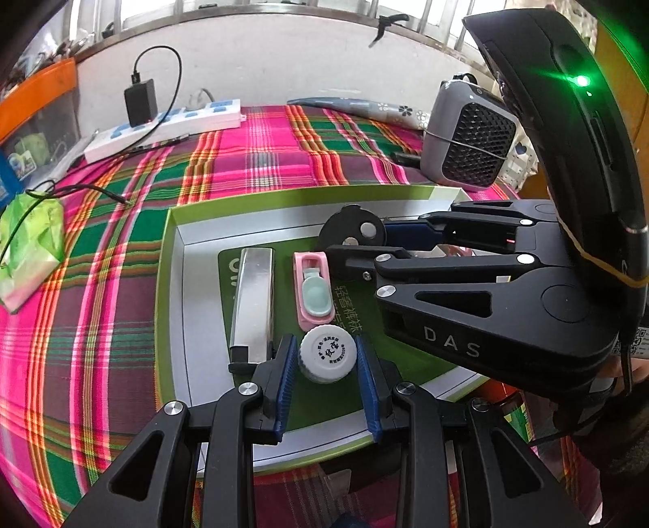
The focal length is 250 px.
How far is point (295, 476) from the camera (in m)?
0.091
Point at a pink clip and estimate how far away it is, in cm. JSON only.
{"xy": [312, 291], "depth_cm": 12.7}
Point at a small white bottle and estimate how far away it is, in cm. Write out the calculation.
Pixel: (327, 354)
Opposite edges: (328, 324), (328, 384)
Apparent size = 384 − 324 = 60 px
Real size ≈ 2.8 cm
Distance = focal length × real size ÷ apparent size = 250 × 2.8 ÷ 60 = 11.7 cm
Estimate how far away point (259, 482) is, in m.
0.086
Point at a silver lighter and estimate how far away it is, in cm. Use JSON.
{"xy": [252, 303], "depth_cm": 13.0}
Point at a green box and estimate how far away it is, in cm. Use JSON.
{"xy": [260, 203], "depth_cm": 15.3}
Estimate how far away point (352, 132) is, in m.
0.318
